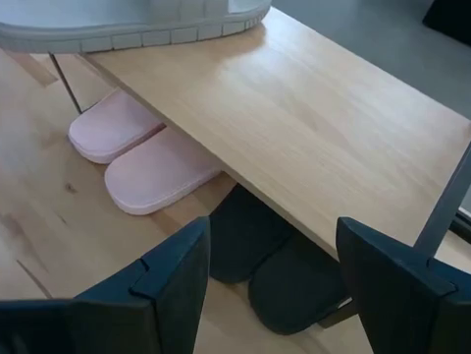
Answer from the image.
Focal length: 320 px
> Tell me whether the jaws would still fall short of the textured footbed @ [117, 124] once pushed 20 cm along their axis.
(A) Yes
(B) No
A
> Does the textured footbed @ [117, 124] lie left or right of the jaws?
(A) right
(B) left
B
